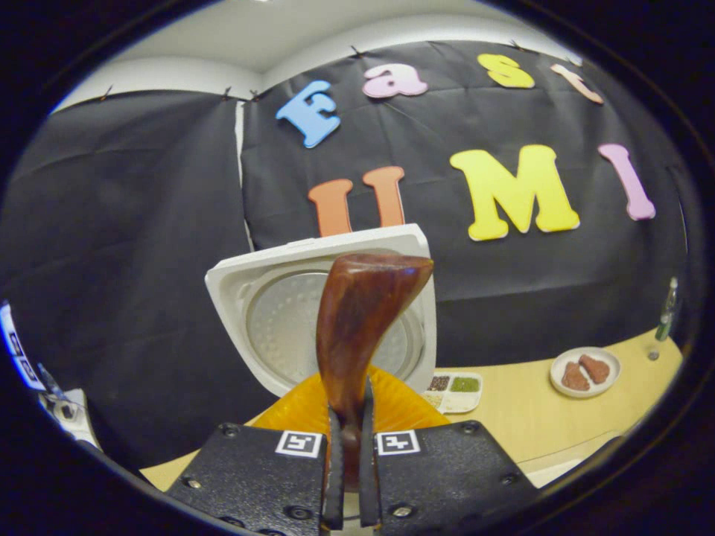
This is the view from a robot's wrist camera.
> Is point x=479, y=289 more than 0.27 metres from where the picture was taken?
[a] Yes
[b] No
a
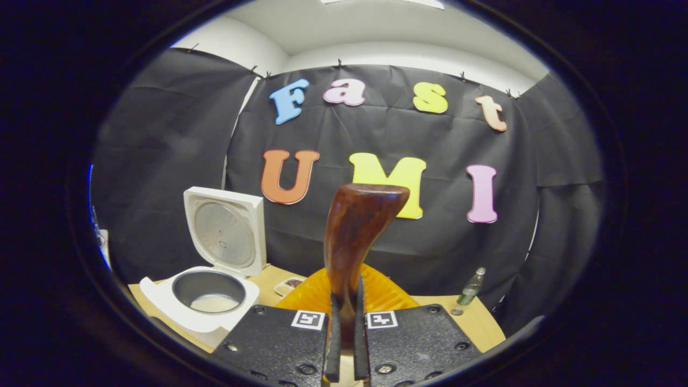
> Is point x=243, y=239 more than 0.6 metres from where the picture was taken?
[a] Yes
[b] No
b
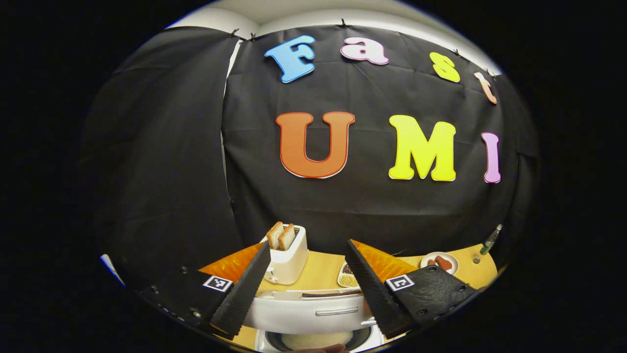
> Is point x=235, y=278 more than 0.04 metres from where the picture was taken?
[a] No
[b] Yes
b
